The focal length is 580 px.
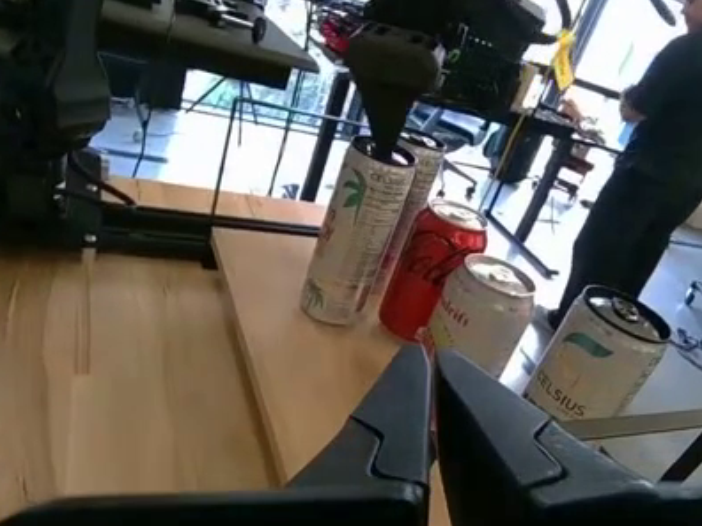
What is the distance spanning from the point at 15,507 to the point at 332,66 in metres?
2.419

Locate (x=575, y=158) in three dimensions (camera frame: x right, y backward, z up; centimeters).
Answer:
(146.0, -365.3, 67.8)

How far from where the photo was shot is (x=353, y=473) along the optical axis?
0.197 feet

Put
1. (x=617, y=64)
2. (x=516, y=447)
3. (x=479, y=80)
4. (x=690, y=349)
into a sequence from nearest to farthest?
(x=516, y=447), (x=479, y=80), (x=690, y=349), (x=617, y=64)

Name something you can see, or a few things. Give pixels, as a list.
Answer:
- person (688, 114)

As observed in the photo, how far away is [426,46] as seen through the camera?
1.102 feet

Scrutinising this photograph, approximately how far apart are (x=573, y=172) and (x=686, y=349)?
1.570m

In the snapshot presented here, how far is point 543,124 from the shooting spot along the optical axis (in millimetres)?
2641

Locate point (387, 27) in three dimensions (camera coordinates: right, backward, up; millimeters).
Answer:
(22, -344, 140)

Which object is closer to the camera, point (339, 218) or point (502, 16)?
point (502, 16)

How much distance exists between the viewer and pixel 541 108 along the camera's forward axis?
278.2cm

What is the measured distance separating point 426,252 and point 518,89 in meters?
2.207

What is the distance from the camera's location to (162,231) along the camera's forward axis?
625 millimetres

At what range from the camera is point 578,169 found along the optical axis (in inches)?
145.95

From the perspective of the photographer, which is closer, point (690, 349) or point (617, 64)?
point (690, 349)

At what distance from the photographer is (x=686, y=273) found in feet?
12.611

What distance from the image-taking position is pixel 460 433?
78mm

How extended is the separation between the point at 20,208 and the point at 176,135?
285.9 cm
